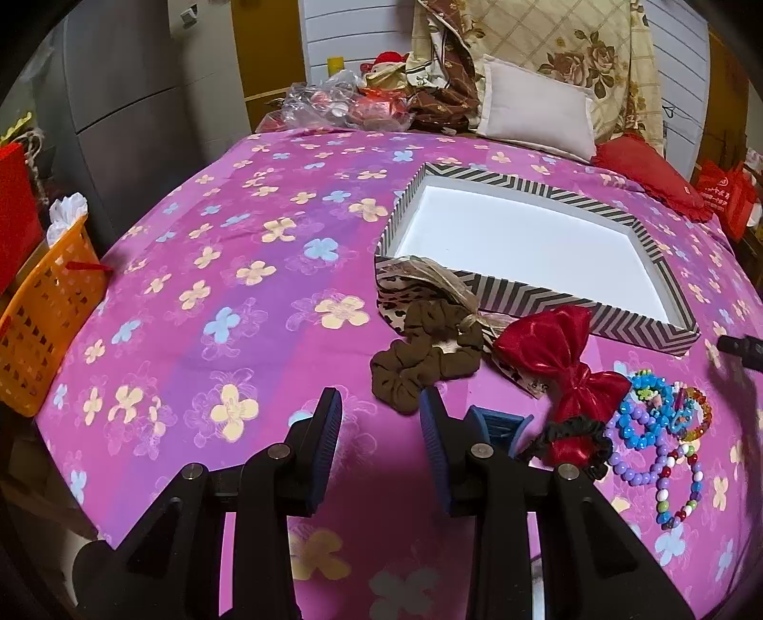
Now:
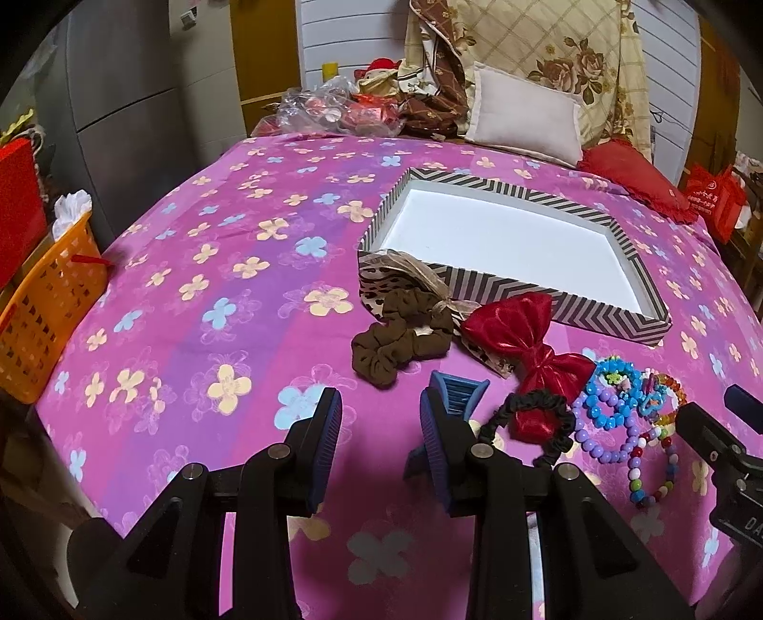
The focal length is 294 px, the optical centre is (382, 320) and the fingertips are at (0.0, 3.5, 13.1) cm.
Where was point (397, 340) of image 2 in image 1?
[422, 360]
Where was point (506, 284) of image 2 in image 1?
[538, 293]
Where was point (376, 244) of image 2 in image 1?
[394, 246]
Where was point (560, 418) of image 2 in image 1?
[596, 445]
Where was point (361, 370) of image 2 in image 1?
[382, 395]
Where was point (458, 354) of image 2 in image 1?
[489, 373]
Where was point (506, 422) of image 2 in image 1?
[543, 453]
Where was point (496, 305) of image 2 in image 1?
[531, 320]
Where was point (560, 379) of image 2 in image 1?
[596, 401]
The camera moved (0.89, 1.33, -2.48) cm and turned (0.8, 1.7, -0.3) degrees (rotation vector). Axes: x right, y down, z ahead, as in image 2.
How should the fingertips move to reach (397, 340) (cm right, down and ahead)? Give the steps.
Same point in image 1: (422, 360)
Lens distortion: small
Corrected for the turn = (422, 360) rotated by (-0.8, -1.7, 0.3) degrees = (413, 364)
Parallax in y = 364 - 340 = 24 px
Pixels from centre = 364 - 320 = 44 px
Depth = (focal length × move down - pixels from centre × move ahead) / parallax = (294 × 1.33 - 44 × (-2.48)) / 24 = (391.02 - (-109.12)) / 24 = 500.14 / 24 = 20.8 cm
Right of the camera = (x - centre x) × depth / focal length = (397 - 382) × 20.8 / 294 = 1.1 cm
Down from the camera = (y - centre y) × depth / focal length = (340 - 320) × 20.8 / 294 = 1.4 cm
Offset = (right, down, depth) - fingertips = (1.1, 1.4, 20.8) - (0.0, 3.5, 13.1) = (1.1, -2.1, 7.7) cm
Between the fingers? no
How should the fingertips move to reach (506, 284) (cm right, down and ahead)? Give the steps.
Same point in image 1: (538, 293)
Lens distortion: too large to triangulate
Depth ≈ 22.3 cm
Right of the camera ≈ 10.1 cm
Down from the camera ≈ -3.0 cm
Offset = (right, down, depth) - fingertips = (10.1, -3.0, 22.3) - (0.0, 3.5, 13.1) = (10.1, -6.5, 9.2) cm
Between the fingers? no
